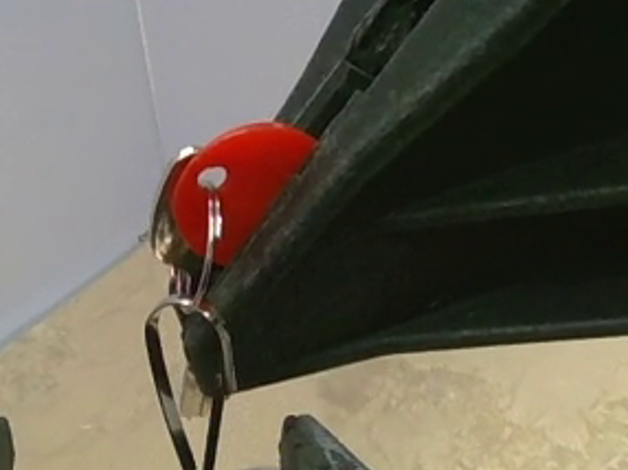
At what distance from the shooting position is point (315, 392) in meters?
0.647

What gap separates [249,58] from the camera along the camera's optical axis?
81.6 cm

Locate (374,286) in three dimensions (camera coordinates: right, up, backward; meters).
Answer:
(0.008, -0.007, -0.122)

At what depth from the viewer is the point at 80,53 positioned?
79.8 centimetres

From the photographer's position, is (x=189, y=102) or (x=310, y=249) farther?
(x=189, y=102)

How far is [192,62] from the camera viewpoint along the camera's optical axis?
85.5 cm

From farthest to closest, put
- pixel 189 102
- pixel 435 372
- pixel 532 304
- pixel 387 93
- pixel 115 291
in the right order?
pixel 189 102 > pixel 115 291 > pixel 435 372 > pixel 532 304 > pixel 387 93

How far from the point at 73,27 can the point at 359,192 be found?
74.0 cm

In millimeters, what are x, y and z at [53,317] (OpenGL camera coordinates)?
(-241, -76, -764)

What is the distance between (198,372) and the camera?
0.126 m

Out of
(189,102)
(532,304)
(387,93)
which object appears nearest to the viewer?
(387,93)

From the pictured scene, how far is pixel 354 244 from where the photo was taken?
0.116 metres

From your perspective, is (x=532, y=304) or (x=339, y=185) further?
(x=532, y=304)

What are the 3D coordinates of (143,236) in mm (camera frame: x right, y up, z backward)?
(-186, -1, -918)

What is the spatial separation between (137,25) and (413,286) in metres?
0.794

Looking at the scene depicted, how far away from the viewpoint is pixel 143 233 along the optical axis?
918 millimetres

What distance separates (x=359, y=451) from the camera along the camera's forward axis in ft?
1.926

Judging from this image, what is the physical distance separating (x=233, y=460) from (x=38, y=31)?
422 mm

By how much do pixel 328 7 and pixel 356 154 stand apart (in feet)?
2.203

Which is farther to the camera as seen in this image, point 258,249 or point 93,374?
point 93,374

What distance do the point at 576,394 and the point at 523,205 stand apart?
1.811 ft

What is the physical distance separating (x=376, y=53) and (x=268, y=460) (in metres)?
0.504

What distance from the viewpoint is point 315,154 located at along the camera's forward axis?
111 mm
